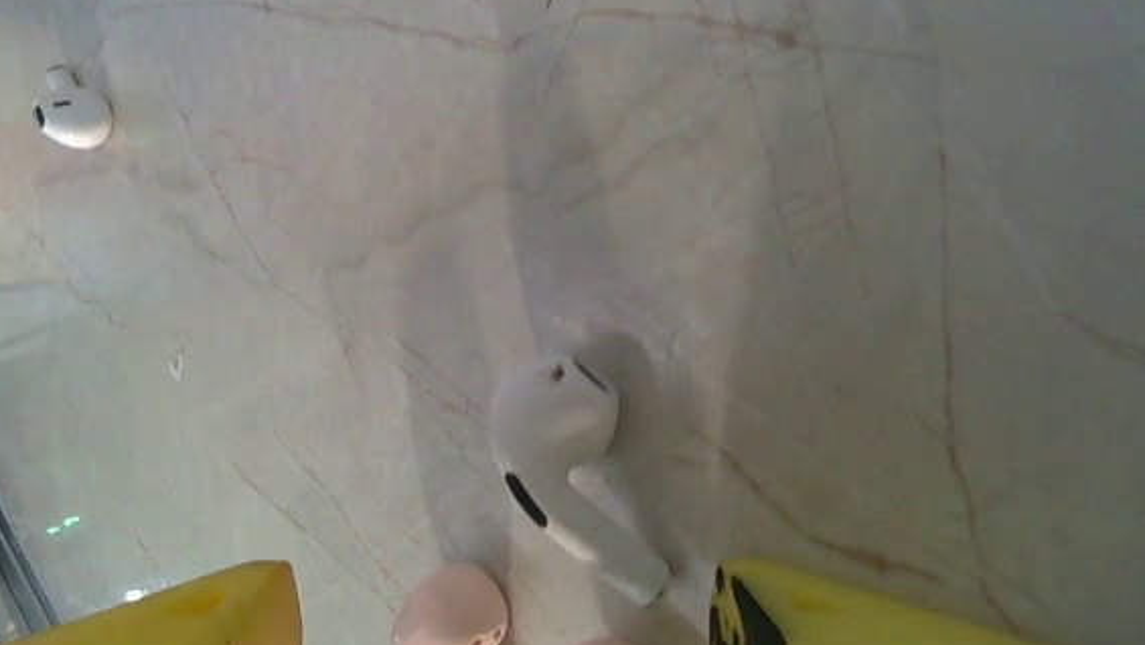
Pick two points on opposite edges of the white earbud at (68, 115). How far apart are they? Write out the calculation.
True size ≈ 1.4 cm
Edge pixels: (51, 137), (88, 91)
Apparent size = √((88 - 51)² + (137 - 91)²) = 59 px
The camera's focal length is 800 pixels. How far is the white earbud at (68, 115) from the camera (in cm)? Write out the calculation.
Distance = focal length × true size / apparent size = 800 × 1.4 / 59 = 19.0 cm
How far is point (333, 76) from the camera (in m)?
0.131
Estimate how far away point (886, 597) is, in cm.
8.1
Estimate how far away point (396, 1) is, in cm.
11.7
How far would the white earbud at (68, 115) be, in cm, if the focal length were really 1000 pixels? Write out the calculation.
Distance = focal length × true size / apparent size = 1000 × 1.4 / 59 = 23.7 cm
